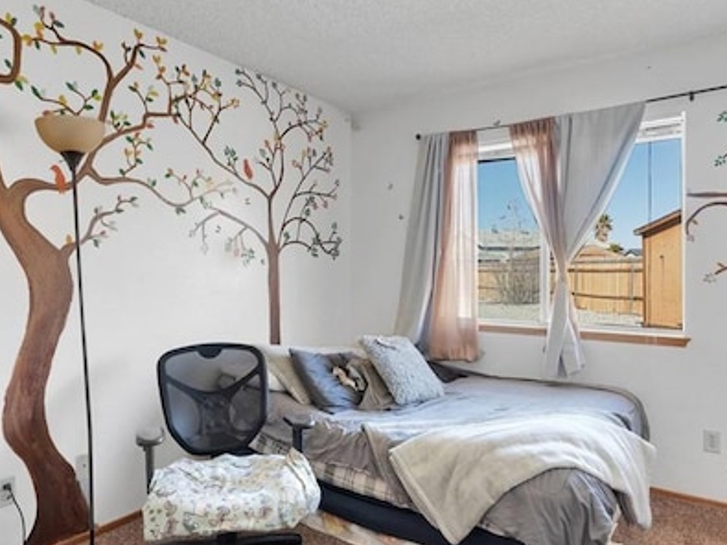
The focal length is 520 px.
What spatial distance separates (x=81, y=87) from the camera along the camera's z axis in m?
2.44

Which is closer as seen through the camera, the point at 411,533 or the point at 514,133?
the point at 411,533

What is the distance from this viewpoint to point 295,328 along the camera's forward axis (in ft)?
12.3

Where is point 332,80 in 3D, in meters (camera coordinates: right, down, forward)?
(-0.22, -1.31, 3.51)

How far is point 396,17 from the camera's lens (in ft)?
8.70

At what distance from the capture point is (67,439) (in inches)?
93.6

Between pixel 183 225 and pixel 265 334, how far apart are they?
966 millimetres

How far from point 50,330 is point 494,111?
118 inches

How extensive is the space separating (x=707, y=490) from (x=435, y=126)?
2.81m

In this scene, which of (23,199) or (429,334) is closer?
(23,199)

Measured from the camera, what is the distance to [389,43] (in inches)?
117

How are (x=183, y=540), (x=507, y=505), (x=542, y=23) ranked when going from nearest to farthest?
(x=507, y=505) → (x=183, y=540) → (x=542, y=23)

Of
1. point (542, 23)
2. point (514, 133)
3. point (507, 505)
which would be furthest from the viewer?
point (514, 133)

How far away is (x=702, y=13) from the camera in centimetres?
268

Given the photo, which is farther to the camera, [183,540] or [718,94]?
[718,94]

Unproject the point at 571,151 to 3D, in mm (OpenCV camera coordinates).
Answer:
(1284, -750, 3283)

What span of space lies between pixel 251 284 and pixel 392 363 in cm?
108

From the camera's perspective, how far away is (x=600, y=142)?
126 inches

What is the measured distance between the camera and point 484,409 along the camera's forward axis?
279 centimetres

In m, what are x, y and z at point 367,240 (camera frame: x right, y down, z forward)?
(0.02, -0.26, 4.18)

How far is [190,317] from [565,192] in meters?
2.42

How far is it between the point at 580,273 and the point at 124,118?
113 inches

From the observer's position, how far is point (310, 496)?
203cm
